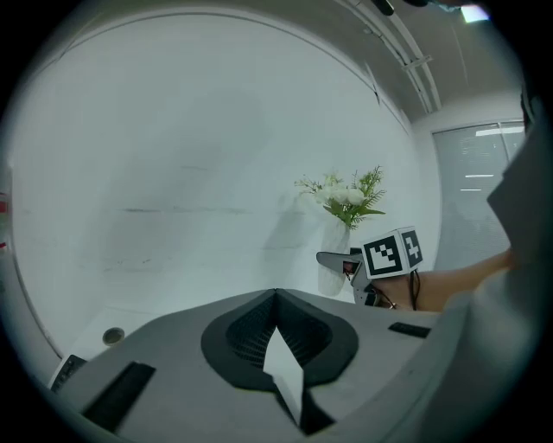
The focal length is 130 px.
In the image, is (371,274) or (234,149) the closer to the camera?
(371,274)

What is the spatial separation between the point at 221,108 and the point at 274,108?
0.608ft

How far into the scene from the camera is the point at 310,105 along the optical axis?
447 millimetres

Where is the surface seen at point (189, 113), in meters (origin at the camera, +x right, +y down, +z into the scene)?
(-0.265, -0.325, 0.283)

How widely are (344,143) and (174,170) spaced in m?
0.68

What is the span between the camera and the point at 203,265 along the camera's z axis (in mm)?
329

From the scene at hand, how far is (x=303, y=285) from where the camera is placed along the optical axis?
1.514 feet

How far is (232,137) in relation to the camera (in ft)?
1.12

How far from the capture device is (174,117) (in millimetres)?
266

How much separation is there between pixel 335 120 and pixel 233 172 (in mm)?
554

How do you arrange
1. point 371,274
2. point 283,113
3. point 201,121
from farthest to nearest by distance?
point 283,113
point 201,121
point 371,274

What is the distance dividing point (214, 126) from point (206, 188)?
0.19 meters

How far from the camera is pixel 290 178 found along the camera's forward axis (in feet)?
1.39

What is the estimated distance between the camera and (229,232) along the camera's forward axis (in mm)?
356

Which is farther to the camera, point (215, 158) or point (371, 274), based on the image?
point (215, 158)

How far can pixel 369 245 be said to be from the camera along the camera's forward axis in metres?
0.18

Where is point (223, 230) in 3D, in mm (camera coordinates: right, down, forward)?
(-151, 27, 350)

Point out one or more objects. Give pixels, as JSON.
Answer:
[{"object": "flowers", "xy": [346, 197]}]
